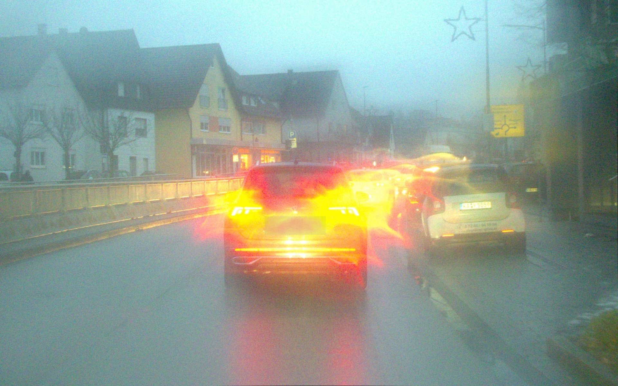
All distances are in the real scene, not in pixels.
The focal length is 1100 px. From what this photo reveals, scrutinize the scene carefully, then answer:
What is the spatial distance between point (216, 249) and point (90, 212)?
13.5 m

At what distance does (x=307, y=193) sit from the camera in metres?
13.0

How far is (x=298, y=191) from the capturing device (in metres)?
13.0

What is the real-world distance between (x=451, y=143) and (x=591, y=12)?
42770 millimetres

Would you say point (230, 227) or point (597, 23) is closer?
point (597, 23)

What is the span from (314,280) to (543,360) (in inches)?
176

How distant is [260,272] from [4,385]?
543cm

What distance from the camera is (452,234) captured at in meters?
18.3

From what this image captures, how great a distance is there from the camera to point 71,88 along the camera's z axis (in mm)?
74280

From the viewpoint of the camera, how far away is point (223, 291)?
511 inches

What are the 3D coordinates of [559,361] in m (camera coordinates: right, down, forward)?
(1.97, 1.33, 8.58)

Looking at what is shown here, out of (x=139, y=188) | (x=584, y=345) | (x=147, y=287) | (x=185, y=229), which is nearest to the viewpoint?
(x=584, y=345)

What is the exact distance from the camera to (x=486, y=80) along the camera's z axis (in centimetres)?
4978

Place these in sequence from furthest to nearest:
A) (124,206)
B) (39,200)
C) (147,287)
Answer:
(124,206) → (39,200) → (147,287)

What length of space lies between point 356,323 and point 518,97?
39683mm

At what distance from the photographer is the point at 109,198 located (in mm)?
27977

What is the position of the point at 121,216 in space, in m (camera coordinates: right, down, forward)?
(-4.76, 0.70, 28.35)

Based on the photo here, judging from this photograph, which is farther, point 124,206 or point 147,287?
point 124,206

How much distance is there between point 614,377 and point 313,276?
5887 mm

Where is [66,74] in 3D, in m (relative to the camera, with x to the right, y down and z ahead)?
(-15.93, -7.54, 72.95)

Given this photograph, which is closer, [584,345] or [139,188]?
[584,345]

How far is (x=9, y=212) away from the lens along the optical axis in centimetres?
2067

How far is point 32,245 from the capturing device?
62.5 feet
